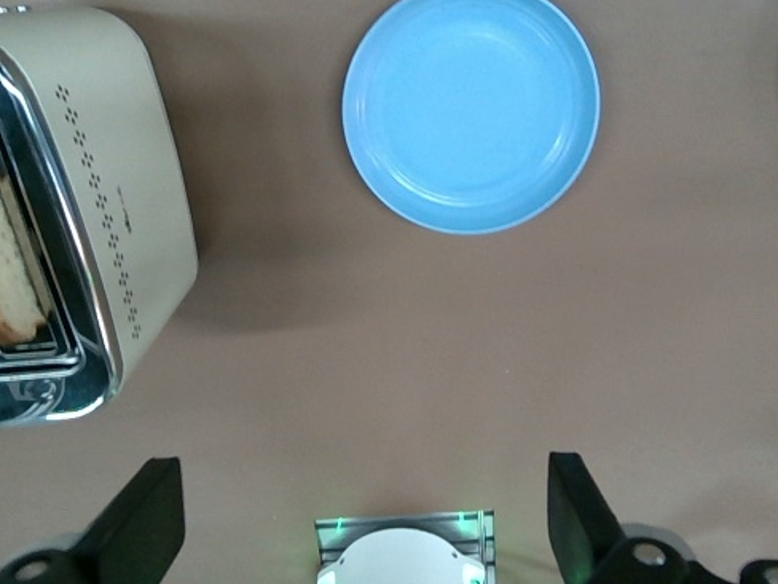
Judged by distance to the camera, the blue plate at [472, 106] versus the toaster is farther.
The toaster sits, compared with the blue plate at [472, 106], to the left in the photo.
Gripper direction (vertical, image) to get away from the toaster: down.
